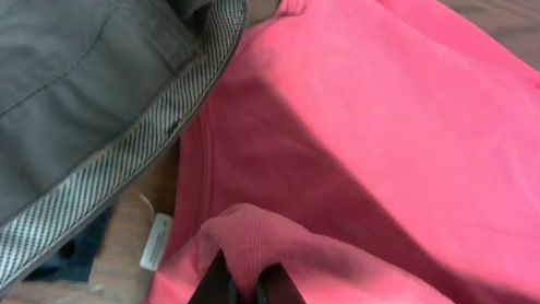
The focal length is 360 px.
Question: How far into the scene is pixel <102, 14>, counting from the camera? Answer in a sentence.
Answer: It's about 144 millimetres away.

Question: Tell me if pixel <187, 0> is nearer to the camera than 300 millimetres. Reply YES or NO.
Answer: YES.

Question: What margin of depth does pixel <460, 270> have over pixel <239, 264>? Tell me briefly.
Answer: 197 millimetres farther.

Question: Distance of pixel <13, 244> from camera < 80 millimetres? Reply YES or NO.
Answer: NO.

Question: Please give distance of pixel <460, 270> from pixel <102, 14>. Tell me briefly.
Answer: Just about 291 millimetres.

Question: From this vantage point, how far off is pixel <187, 66>? Answer in a sentence.
Answer: Its depth is about 158 millimetres.

Question: How far from the camera would you say pixel <180, 81> is? Tell me briefly.
Answer: Estimated at 157 millimetres.

Question: Length of the straight line joining pixel <187, 0> and pixel <13, 244>? Tell me briefly.
Answer: Around 114 millimetres, point to point.

